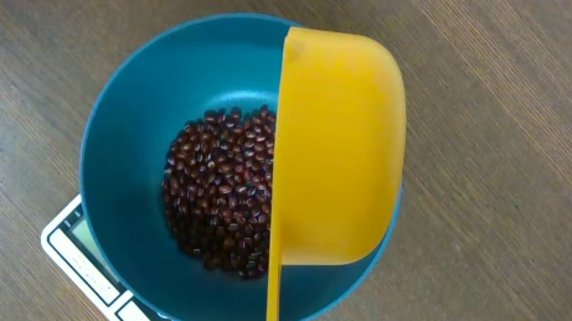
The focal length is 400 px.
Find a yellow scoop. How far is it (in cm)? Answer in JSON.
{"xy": [341, 119], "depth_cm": 9.2}
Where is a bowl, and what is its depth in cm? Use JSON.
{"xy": [206, 67], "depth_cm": 24.1}
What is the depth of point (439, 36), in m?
0.321
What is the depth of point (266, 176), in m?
0.271
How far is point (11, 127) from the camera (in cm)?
30.6
